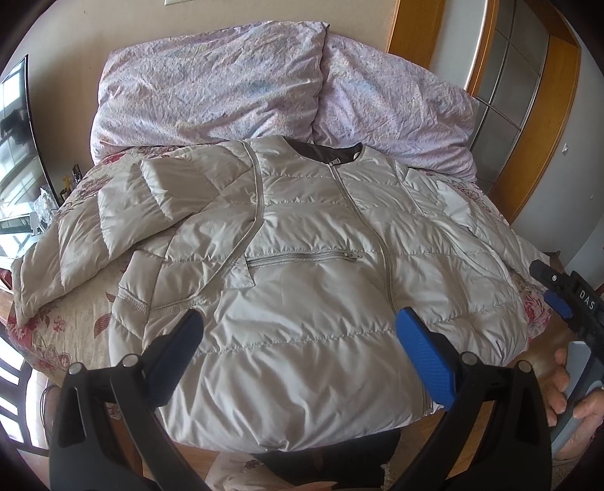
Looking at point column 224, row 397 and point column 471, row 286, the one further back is point column 471, row 286.
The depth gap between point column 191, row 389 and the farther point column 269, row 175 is 240 mm.
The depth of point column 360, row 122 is 506 mm.
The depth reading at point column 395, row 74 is 451 mm.
